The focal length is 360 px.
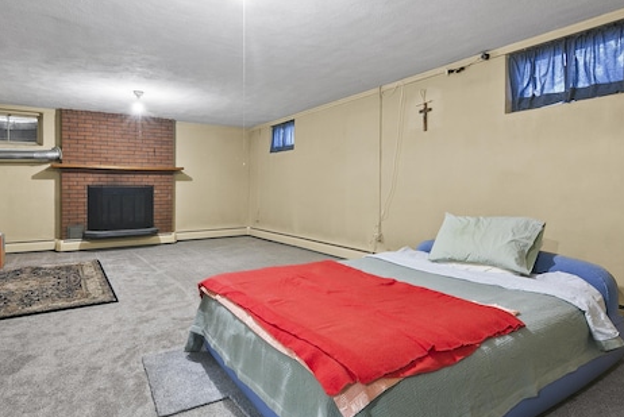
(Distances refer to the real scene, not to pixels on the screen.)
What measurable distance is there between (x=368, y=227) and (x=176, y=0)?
3632 millimetres

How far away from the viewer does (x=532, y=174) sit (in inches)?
133

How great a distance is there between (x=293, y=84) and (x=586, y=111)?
3107mm

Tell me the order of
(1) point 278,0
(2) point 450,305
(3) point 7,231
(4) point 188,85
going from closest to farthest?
(2) point 450,305 < (1) point 278,0 < (4) point 188,85 < (3) point 7,231

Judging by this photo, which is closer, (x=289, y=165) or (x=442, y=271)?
(x=442, y=271)

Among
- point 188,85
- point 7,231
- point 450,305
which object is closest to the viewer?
point 450,305

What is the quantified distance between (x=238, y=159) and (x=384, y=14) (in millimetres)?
5648

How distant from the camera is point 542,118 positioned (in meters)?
3.30

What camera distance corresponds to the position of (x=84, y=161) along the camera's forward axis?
6132 mm

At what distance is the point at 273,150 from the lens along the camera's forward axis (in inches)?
285

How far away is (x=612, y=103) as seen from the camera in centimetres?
290

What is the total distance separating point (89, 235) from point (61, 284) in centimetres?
241

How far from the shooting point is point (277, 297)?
78.5 inches

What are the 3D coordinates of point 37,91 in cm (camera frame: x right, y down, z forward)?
(-387, -166, 483)

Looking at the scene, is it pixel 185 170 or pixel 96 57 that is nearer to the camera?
pixel 96 57

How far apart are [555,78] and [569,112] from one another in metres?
0.36

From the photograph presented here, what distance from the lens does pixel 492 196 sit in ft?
12.1

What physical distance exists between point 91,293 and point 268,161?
174 inches

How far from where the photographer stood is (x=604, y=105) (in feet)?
9.65

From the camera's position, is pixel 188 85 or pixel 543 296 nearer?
pixel 543 296

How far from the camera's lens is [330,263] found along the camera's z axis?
289 cm

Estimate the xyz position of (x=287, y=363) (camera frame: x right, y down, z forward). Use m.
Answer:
(-0.11, 0.64, 1.52)

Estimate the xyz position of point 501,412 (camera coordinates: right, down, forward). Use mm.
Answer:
(773, 832, 1549)
